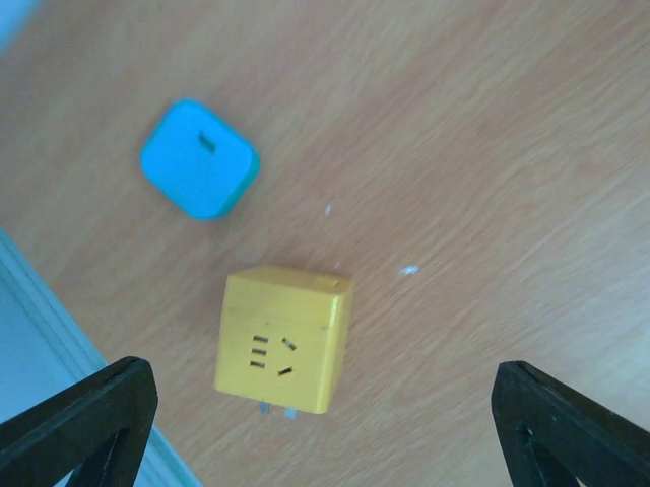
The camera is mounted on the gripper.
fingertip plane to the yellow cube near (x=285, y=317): 3.2 inches.
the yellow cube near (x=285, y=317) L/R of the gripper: Left.
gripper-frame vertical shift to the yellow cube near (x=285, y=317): 1.7 inches down.
